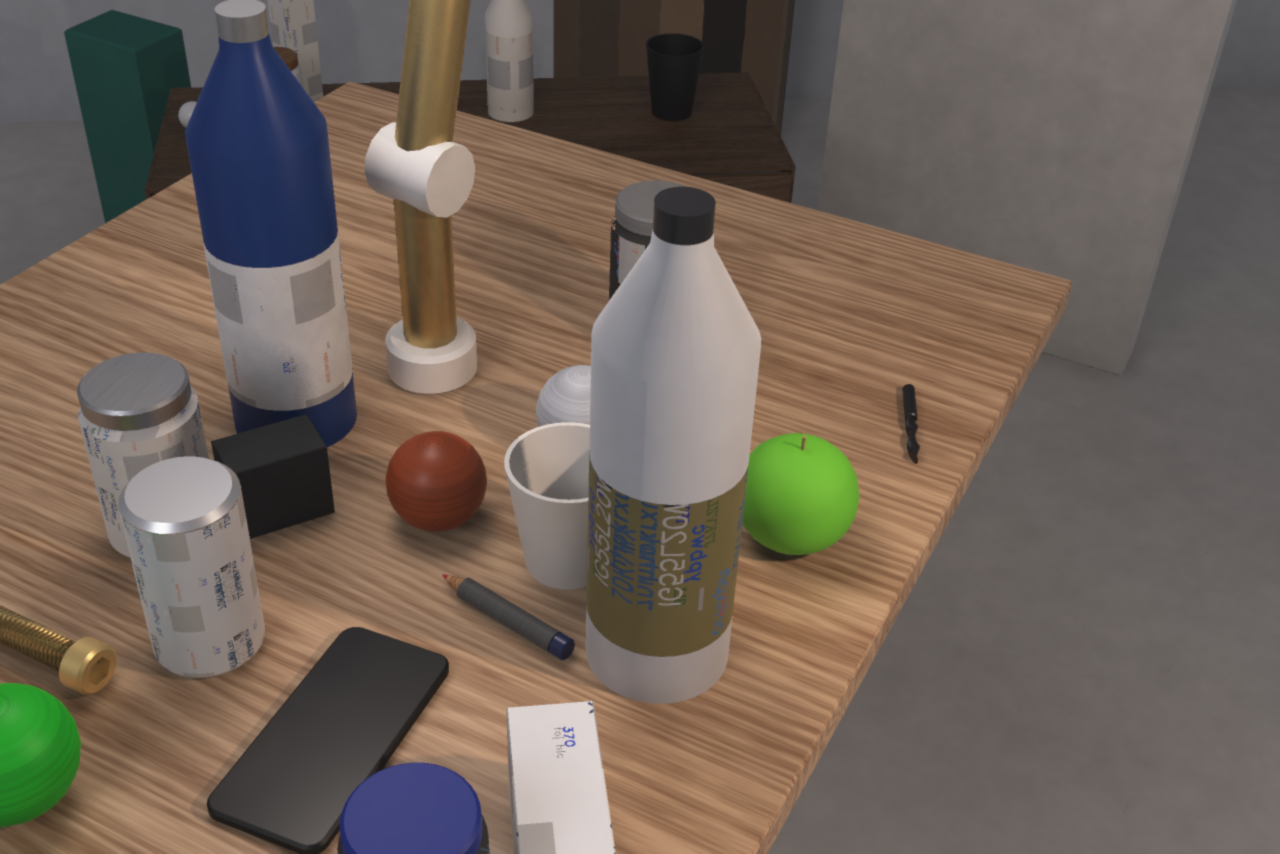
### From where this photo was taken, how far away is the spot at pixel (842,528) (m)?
0.929 m.

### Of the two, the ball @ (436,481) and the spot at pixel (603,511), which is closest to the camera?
The spot at pixel (603,511).

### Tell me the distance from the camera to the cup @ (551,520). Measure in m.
0.878 m.

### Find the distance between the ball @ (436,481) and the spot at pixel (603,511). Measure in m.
0.177 m.

